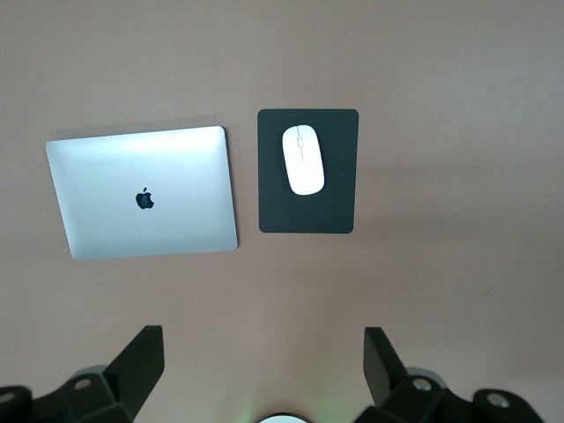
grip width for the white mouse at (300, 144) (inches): 2.2
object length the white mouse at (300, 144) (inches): 4.3
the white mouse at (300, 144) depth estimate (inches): 21.1
